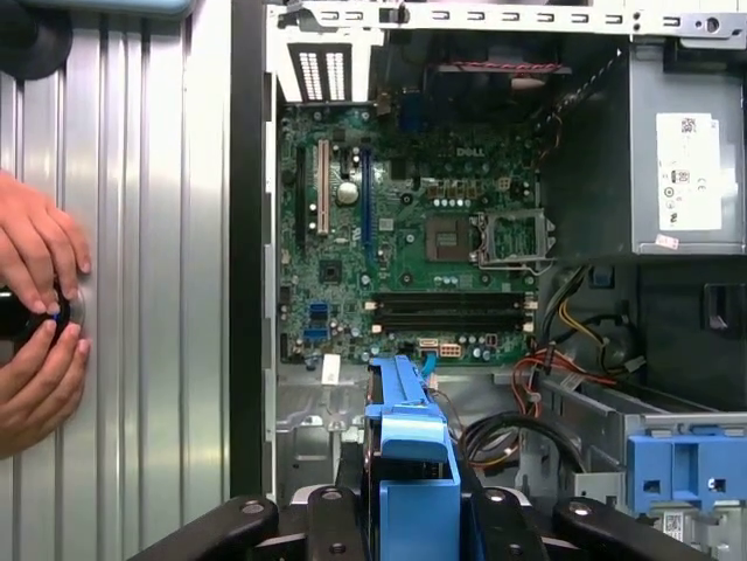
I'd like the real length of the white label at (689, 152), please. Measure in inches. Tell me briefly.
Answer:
Roughly 3.1 inches.
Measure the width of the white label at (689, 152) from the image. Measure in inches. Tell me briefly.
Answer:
About 1.7 inches across.
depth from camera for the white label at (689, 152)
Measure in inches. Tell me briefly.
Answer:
Maybe 12.0 inches.
